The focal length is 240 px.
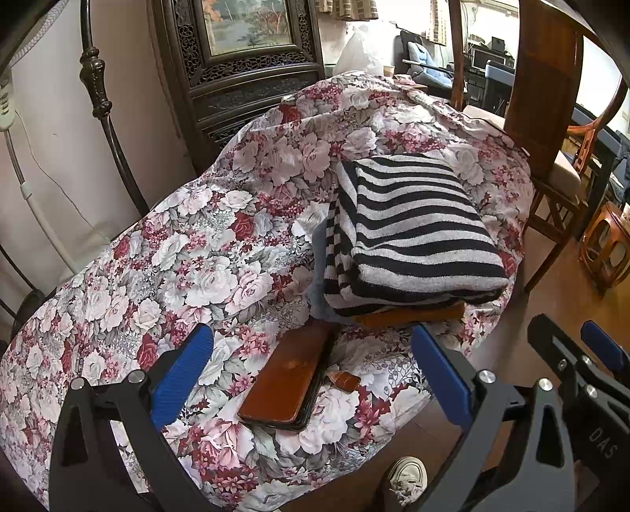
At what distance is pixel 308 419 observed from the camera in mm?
207

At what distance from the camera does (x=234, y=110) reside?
683 mm

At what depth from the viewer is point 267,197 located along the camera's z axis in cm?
55.6

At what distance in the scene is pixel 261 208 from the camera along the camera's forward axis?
54.4 centimetres

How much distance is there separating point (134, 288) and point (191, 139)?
553 mm

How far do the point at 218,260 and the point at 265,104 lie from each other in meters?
0.625

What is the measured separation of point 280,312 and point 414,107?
519 millimetres

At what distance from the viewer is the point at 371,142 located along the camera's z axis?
43.7 centimetres

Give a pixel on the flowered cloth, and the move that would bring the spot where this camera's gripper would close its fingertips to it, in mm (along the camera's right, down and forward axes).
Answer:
(189, 256), offset (-257, -40, 339)

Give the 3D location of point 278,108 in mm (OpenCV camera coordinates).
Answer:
(-84, -383, 533)

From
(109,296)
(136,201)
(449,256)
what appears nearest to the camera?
(449,256)

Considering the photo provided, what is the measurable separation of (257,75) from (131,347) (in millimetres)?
878

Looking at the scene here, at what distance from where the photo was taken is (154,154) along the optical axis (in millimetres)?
768

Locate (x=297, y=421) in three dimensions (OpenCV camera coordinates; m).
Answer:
(-0.013, 0.156, 0.196)

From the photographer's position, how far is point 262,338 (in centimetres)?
34.2

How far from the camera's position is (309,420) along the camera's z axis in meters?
0.212

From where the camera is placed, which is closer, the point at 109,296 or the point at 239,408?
the point at 239,408

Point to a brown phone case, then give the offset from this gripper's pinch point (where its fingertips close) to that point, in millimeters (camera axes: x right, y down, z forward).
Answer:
[288,378], offset (-26, 100, 119)

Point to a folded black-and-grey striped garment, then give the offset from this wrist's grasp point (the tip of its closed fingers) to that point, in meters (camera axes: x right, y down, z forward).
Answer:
[414,232], offset (0.114, -0.064, 0.121)

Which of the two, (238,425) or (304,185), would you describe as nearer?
(238,425)
